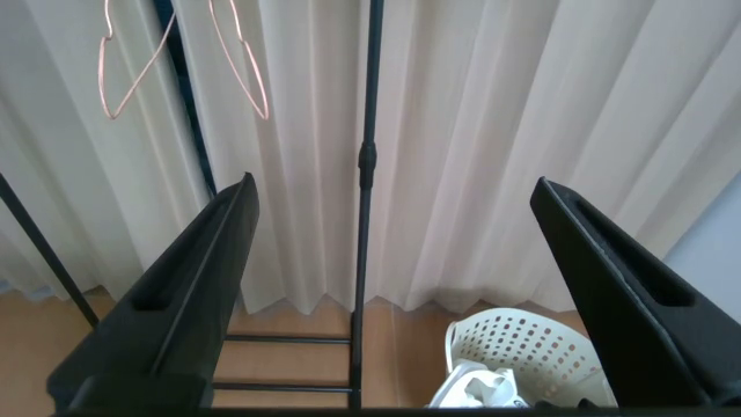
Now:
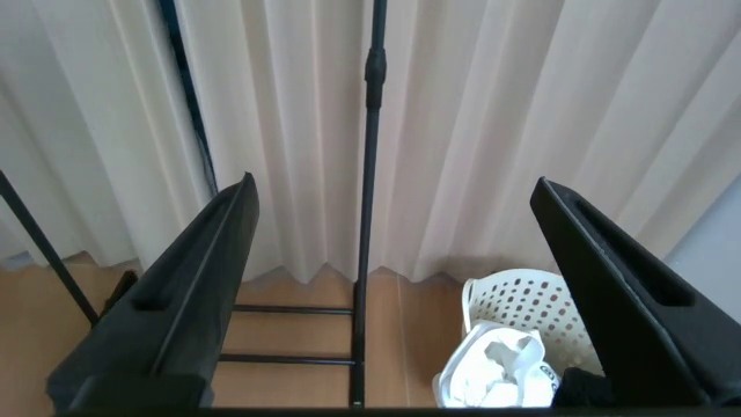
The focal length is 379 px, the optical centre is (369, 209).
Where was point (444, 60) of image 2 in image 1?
[429, 130]
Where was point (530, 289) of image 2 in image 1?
[510, 324]
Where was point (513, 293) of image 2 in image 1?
[494, 328]
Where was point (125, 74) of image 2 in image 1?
[145, 141]
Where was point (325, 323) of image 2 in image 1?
[324, 353]
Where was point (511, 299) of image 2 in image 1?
[492, 333]
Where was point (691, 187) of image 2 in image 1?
[655, 229]
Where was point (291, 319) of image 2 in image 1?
[293, 348]
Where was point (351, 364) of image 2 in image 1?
[349, 391]
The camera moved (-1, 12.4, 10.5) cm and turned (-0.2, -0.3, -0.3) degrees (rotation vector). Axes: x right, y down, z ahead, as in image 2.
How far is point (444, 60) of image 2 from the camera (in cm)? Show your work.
In image 1: (429, 130)
Lens distortion: small
Corrected for the turn = (429, 130) rotated by (0.2, 0.3, 0.3) degrees = (431, 129)
Shift in y = 129 - 60 = 69 px
Pixels from centre = 129 - 209 = -80 px
Depth = (focal length * move down - pixels from centre * move ahead) / shift = (379 * 12.4 - (-80) * 10.5) / 69 = (4699.6 - (-840)) / 69 = 5539.6 / 69 = 80.3 cm
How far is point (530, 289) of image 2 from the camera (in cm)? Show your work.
In image 1: (510, 324)
Lens distortion: small
Corrected for the turn = (510, 324) rotated by (0.2, 0.3, 0.3) degrees = (512, 324)
Shift in y = 324 - 289 = 35 px
Pixels from centre = 324 - 209 = 115 px
Depth = (focal length * move down - pixels from centre * move ahead) / shift = (379 * 12.4 - 115 * 10.5) / 35 = (4699.6 - 1207.5) / 35 = 3492.1 / 35 = 99.8 cm
